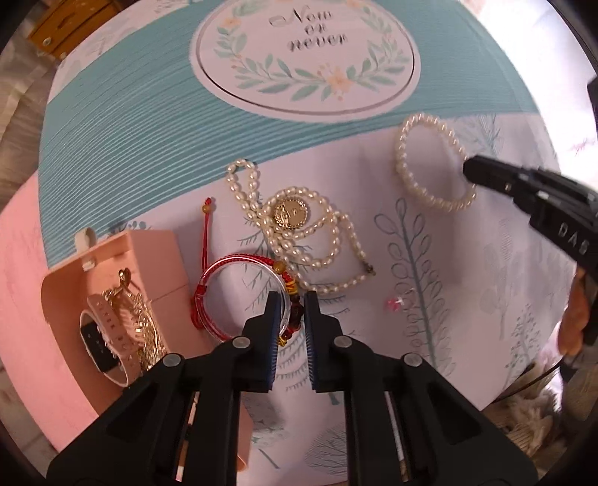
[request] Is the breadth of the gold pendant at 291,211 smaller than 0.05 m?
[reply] yes
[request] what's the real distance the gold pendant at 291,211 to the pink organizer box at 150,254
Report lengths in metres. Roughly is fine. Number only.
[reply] 0.10
